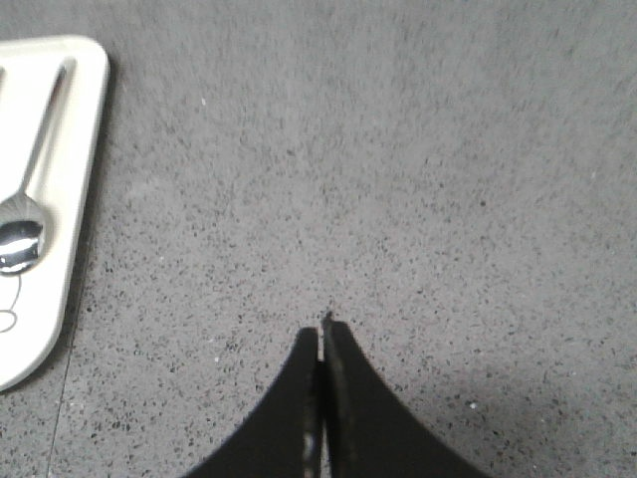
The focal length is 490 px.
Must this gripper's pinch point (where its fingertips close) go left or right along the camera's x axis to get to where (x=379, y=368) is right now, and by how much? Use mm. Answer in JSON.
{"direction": "right", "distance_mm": 29}

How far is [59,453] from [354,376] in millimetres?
206

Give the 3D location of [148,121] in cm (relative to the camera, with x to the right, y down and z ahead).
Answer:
(-11.7, -7.4, 34.7)

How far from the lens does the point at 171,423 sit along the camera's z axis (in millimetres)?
235

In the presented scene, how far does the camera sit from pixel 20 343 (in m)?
0.257

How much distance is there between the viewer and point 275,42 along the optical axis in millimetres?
390

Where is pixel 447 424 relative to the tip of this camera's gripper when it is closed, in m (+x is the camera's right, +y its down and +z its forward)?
(0.058, 0.060, 0.113)

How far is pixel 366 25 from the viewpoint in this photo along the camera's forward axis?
39.7 cm

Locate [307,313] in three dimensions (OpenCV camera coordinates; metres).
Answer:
(-0.004, 0.046, 0.263)

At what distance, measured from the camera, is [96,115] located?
33.4 centimetres

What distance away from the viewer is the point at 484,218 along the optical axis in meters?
0.291

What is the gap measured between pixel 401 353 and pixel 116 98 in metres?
0.271

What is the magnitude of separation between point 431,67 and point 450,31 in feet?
0.150

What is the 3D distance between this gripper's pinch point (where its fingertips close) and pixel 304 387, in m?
0.032

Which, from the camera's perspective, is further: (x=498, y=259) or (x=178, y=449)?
(x=498, y=259)

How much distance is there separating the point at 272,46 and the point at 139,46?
0.347 feet

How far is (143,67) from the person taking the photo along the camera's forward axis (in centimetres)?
37.9

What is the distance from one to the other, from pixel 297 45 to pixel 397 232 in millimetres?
187

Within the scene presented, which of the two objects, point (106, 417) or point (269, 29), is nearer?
point (106, 417)

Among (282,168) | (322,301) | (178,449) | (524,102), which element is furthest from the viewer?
(524,102)

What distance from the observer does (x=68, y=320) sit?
267mm

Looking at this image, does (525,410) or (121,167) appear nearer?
(525,410)

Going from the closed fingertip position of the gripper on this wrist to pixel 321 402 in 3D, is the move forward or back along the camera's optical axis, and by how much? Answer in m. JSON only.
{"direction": "back", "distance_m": 0.034}

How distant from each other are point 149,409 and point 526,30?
0.374 meters

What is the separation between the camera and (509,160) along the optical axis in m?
0.315

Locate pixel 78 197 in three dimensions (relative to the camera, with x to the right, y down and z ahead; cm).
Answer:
(-14.5, -1.8, 30.1)

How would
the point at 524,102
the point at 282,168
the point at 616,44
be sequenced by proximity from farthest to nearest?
the point at 616,44, the point at 524,102, the point at 282,168
